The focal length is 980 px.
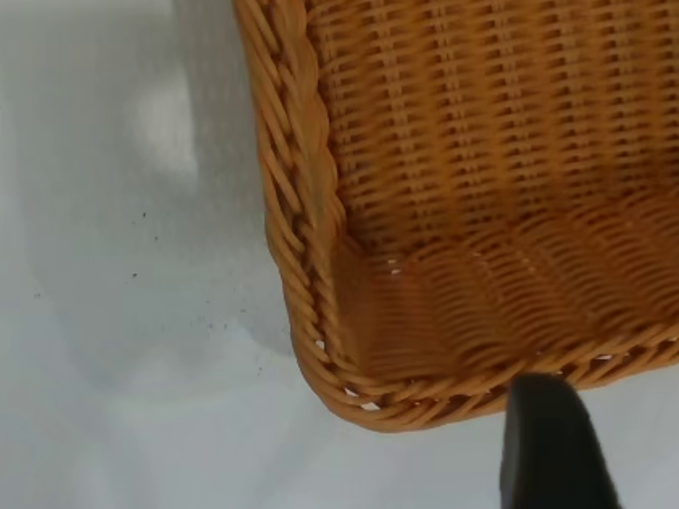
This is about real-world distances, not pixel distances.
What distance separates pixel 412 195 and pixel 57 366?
0.493ft

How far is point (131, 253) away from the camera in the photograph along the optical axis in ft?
1.235

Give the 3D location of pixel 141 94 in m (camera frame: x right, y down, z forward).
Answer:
(-0.074, -0.060, 0.369)

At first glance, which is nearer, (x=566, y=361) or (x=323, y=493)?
(x=566, y=361)

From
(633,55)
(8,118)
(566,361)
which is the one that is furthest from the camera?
(633,55)

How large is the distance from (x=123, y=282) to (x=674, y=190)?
22.5cm

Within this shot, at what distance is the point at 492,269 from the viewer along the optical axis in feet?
1.234

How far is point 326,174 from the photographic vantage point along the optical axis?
369 millimetres

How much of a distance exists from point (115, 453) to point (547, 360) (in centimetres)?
17.1

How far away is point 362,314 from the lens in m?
0.356

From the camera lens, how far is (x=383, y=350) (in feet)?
1.096

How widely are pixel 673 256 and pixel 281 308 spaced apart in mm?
150

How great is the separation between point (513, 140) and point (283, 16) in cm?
14.2

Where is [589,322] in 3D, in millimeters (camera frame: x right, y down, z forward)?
(85, 23, 339)

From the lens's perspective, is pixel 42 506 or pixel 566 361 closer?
pixel 566 361

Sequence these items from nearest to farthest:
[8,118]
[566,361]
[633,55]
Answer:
1. [566,361]
2. [8,118]
3. [633,55]

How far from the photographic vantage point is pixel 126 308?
1.243 ft

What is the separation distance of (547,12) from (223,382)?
19.5 centimetres

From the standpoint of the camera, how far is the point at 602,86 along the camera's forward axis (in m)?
0.397

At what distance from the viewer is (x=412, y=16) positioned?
0.375m

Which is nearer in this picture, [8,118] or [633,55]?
[8,118]

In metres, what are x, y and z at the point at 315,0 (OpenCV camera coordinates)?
(-0.009, -0.095, 0.367)

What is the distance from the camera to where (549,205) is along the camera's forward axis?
40.2 cm
